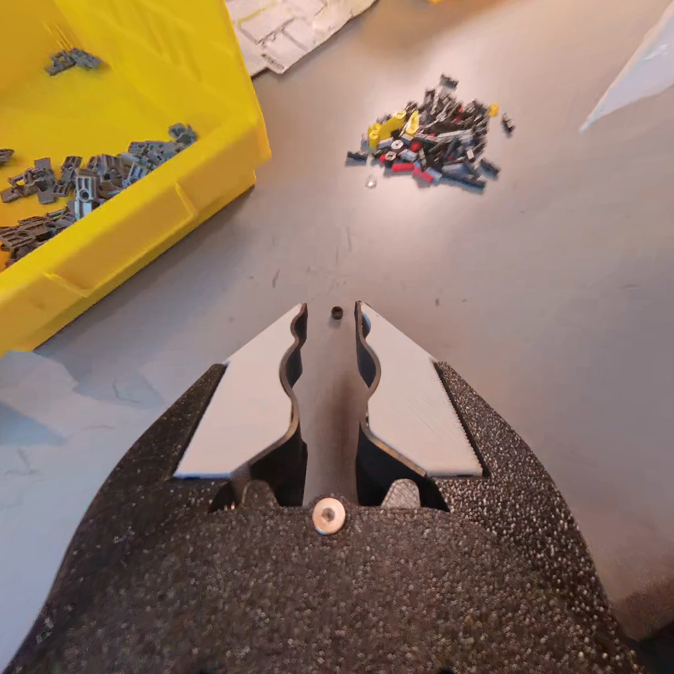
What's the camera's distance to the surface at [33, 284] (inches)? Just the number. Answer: 5.4
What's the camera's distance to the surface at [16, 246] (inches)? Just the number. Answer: 6.7
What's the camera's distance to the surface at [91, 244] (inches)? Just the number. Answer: 5.6
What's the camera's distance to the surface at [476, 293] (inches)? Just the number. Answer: 7.0
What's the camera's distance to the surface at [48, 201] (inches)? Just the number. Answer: 8.2
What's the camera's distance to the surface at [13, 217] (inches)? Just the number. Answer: 8.2
